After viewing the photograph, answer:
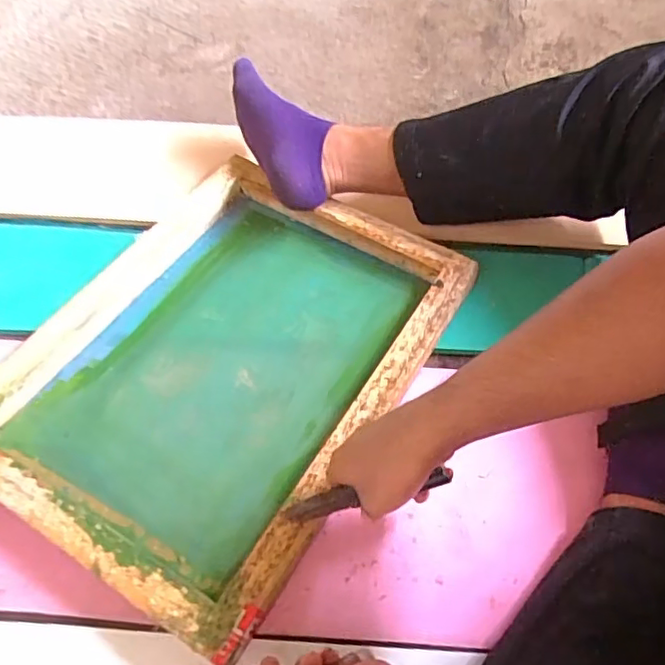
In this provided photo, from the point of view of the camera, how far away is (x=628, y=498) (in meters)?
0.505

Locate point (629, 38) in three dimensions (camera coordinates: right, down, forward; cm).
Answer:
(52.3, -51.8, 94.9)

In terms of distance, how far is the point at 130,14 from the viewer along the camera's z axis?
3.417 ft

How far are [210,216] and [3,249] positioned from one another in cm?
24.7

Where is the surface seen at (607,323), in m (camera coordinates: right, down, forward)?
(0.176, -0.007, 0.356)

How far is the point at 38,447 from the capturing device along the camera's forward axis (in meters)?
0.644

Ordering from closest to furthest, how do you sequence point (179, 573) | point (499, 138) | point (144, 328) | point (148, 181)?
point (179, 573) < point (499, 138) < point (144, 328) < point (148, 181)

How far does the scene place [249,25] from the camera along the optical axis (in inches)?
39.41

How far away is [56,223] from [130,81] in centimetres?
30.4

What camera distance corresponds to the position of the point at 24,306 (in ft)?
2.413

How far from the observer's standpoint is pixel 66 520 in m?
0.566

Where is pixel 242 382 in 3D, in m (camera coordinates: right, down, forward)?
(-0.092, 0.051, 0.667)

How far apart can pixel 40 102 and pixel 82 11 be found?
0.760ft

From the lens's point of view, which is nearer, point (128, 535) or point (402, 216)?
point (128, 535)

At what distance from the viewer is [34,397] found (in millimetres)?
666

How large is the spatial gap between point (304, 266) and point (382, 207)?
121 mm

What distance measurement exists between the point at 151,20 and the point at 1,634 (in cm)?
91.8

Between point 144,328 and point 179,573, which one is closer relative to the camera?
point 179,573

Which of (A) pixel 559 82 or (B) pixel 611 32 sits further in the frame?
(B) pixel 611 32

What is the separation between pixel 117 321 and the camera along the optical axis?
2.335 feet

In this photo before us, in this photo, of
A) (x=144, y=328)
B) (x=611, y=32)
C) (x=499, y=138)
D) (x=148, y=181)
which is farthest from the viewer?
(x=611, y=32)

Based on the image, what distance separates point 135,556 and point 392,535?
225mm

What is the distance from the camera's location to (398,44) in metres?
0.973
